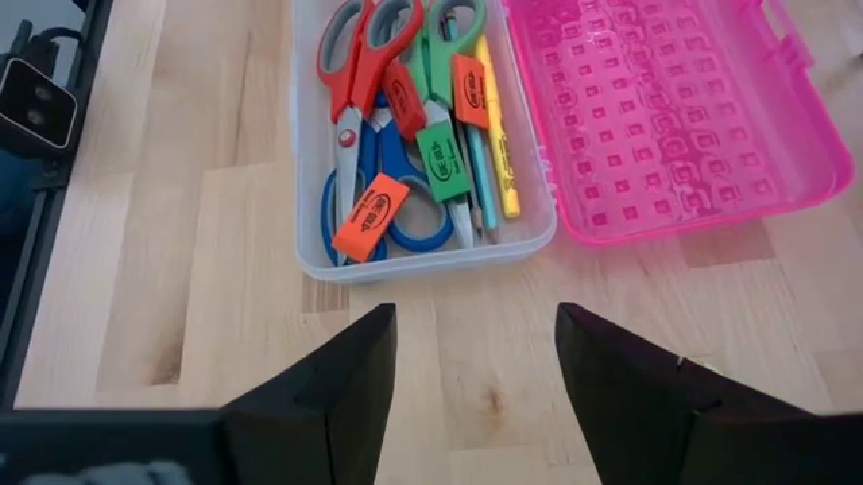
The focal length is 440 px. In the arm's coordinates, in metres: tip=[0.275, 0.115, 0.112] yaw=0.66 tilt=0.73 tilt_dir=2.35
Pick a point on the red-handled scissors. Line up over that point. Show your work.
Red-handled scissors: pixel (352, 78)
Where the gripper would land: (479, 367)
Gap right in the image ≈ -0.072 m
Gap up in the image ≈ 0.173 m
Image right, in the arm's axes = (cos(yaw), sin(yaw)) = (cos(0.66), sin(0.66)) = (0.790, 0.613)
Image up, in the arm's axes = (-sin(yaw), cos(yaw)) = (-0.613, 0.790)
Move = gap right × image right + gap up × image up = -0.072 × (0.790, 0.613) + 0.173 × (-0.613, 0.790) = (-0.163, 0.093) m
Goal = tip + move = (0.275, 0.115) + (-0.163, 0.093) = (0.112, 0.208) m
Distance to move = √((-0.163)² + 0.093²) = 0.188 m
Lined up before moving (within 0.02 m)? 0.188 ≥ 0.02, so no
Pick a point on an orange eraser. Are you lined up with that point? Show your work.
Orange eraser: pixel (372, 214)
Where the gripper would land: (479, 367)
Gap right in the image ≈ -0.054 m
Gap up in the image ≈ 0.076 m
Image right, in the arm's axes = (cos(yaw), sin(yaw)) = (cos(0.66), sin(0.66)) = (0.790, 0.613)
Image up, in the arm's axes = (-sin(yaw), cos(yaw)) = (-0.613, 0.790)
Move = gap right × image right + gap up × image up = -0.054 × (0.790, 0.613) + 0.076 × (-0.613, 0.790) = (-0.089, 0.027) m
Goal = tip + move = (0.275, 0.115) + (-0.089, 0.027) = (0.186, 0.142) m
Distance to move = √((-0.089)² + 0.027²) = 0.093 m
Lined up (within 0.02 m)? 0.093 ≥ 0.02, so no
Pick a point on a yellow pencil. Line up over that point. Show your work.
Yellow pencil: pixel (499, 143)
Where the gripper would land: (479, 367)
Gap right in the image ≈ 0.016 m
Gap up in the image ≈ 0.127 m
Image right, in the arm's axes = (cos(yaw), sin(yaw)) = (cos(0.66), sin(0.66)) = (0.790, 0.613)
Image up, in the arm's axes = (-sin(yaw), cos(yaw)) = (-0.613, 0.790)
Move = gap right × image right + gap up × image up = 0.016 × (0.790, 0.613) + 0.127 × (-0.613, 0.790) = (-0.065, 0.110) m
Goal = tip + move = (0.275, 0.115) + (-0.065, 0.110) = (0.210, 0.225) m
Distance to move = √((-0.065)² + 0.110²) = 0.128 m
Lined up before moving (within 0.02 m)? 0.128 ≥ 0.02, so no
